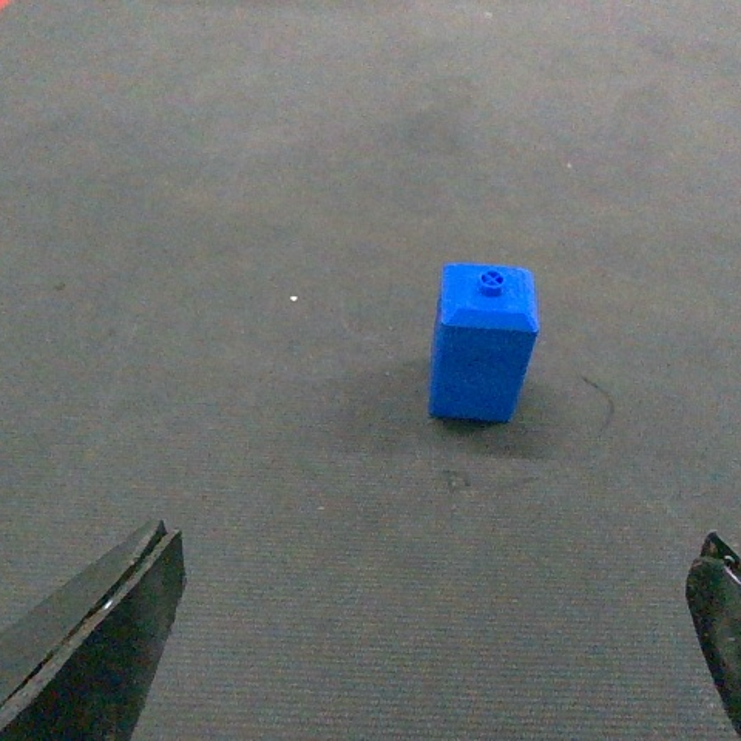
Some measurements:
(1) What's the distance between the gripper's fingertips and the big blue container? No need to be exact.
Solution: approx. 193 millimetres
